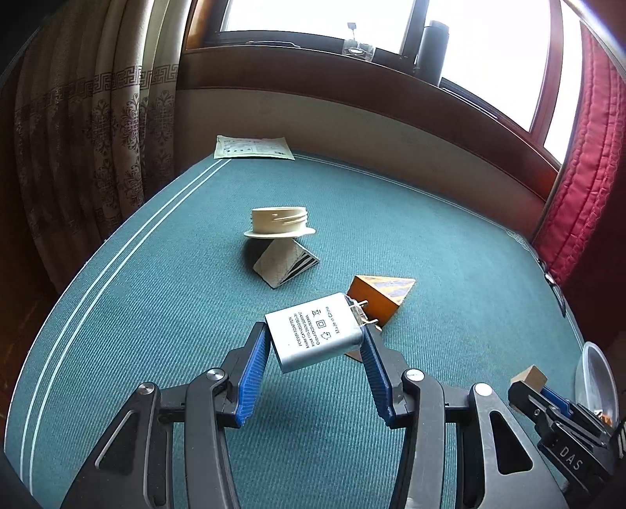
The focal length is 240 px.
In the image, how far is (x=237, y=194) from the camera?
289mm

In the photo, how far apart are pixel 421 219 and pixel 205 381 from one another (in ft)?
1.208

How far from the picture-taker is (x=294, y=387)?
0.139 metres

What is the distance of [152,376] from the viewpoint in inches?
4.59

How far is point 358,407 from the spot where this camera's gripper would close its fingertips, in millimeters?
66

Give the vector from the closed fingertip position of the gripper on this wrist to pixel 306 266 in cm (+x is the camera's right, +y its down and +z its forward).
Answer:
(-0.6, -3.3, 8.3)

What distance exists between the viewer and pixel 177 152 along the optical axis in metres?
0.523

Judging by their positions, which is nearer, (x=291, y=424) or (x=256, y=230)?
(x=291, y=424)

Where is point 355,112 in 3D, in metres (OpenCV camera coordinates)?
(0.092, -0.328, 0.438)

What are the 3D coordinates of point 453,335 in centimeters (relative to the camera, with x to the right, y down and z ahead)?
(13.4, 6.7, 19.5)

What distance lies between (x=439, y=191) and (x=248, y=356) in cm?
57.6

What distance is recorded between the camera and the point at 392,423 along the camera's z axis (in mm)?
62

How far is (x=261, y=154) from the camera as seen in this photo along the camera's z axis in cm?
39.3

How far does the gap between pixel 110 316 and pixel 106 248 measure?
3.46 inches

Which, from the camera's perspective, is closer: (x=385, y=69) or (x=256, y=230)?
(x=256, y=230)

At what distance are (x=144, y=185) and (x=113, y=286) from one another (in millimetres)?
506

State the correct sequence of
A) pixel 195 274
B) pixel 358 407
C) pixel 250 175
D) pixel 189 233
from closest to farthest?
1. pixel 358 407
2. pixel 195 274
3. pixel 189 233
4. pixel 250 175

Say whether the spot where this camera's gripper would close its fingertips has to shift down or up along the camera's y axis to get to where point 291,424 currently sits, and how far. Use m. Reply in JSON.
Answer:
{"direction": "down", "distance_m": 0.060}

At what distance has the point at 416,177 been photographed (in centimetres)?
49.9

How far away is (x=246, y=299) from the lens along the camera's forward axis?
181mm

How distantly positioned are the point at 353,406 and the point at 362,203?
0.905 ft

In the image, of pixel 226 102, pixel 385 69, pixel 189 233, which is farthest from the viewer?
pixel 226 102

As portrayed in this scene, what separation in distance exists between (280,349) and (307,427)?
0.063 meters

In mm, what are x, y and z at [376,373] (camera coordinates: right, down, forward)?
(25, 42, 84)

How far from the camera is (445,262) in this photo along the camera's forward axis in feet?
0.921

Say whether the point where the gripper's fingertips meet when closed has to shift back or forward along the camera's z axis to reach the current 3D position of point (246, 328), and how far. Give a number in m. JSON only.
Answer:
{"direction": "forward", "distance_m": 0.032}
